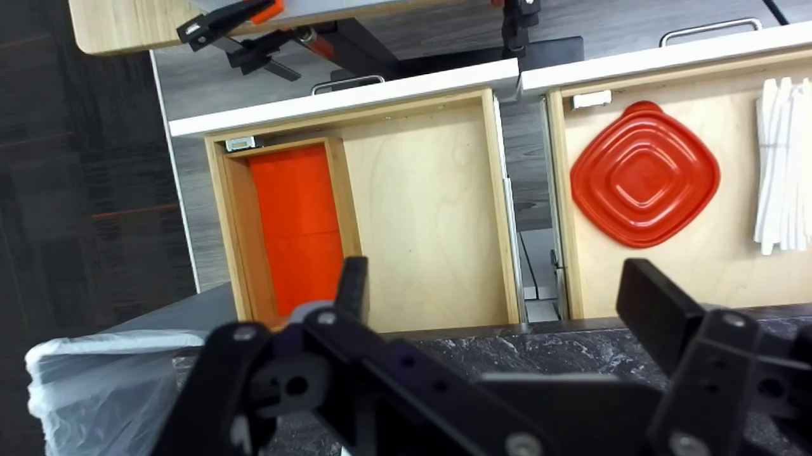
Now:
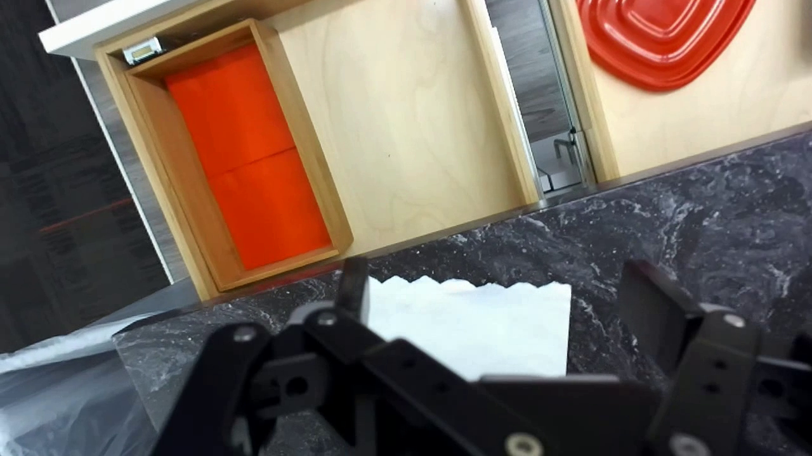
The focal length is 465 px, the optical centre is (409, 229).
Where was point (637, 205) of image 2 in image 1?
[584, 348]
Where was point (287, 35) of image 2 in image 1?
[349, 144]
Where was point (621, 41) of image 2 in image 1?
[605, 203]
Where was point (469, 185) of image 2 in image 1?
[470, 286]
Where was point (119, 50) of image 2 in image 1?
[223, 141]
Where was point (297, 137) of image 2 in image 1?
[342, 229]
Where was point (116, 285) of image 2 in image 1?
[147, 277]
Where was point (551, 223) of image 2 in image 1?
[519, 346]
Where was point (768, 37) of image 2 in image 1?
[721, 224]
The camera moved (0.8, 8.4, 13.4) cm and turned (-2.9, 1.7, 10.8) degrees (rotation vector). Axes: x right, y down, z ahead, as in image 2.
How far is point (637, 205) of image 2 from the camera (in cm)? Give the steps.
Same point in image 1: (584, 348)
Lens distortion: small
Without the rotation = (584, 348) rotated by (2.9, -1.7, -10.8) degrees = (583, 289)
Shift in y = 289 − 205 = 84 px
Pixels from centre = 289 − 229 = 60 px
Depth = (focal length × move down − pixels from centre × move ahead) ÷ shift = (465 × 8.4 − 60 × 13.4) ÷ 84 = (3906 − 804) ÷ 84 = 3102 ÷ 84 = 36.9 cm
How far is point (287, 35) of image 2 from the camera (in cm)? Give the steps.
Same point in image 1: (349, 144)
Lens distortion: small
Without the rotation = (349, 144) rotated by (2.9, -1.7, -10.8) degrees = (317, 133)
Shift in y = 133 − 35 = 98 px
Pixels from centre = 133 − 229 = -96 px
Depth = (focal length × move down − pixels from centre × move ahead) ÷ shift = (465 × 8.4 − (-96) × 13.4) ÷ 98 = (3906 − (-1286.4)) ÷ 98 = 5192.4 ÷ 98 = 53.0 cm
